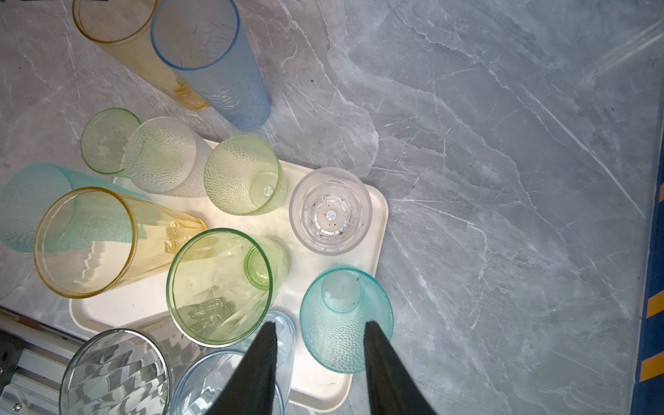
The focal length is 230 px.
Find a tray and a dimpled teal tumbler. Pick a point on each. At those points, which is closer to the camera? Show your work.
Tray: at (319, 389), depth ~ 29.4 cm
Dimpled teal tumbler: at (347, 300), depth ~ 20.1 cm
Compare the depths: 20.1 < 29.4
Closer to the camera: dimpled teal tumbler
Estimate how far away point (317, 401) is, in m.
0.291
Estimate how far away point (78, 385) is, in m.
0.177
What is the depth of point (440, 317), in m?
0.304
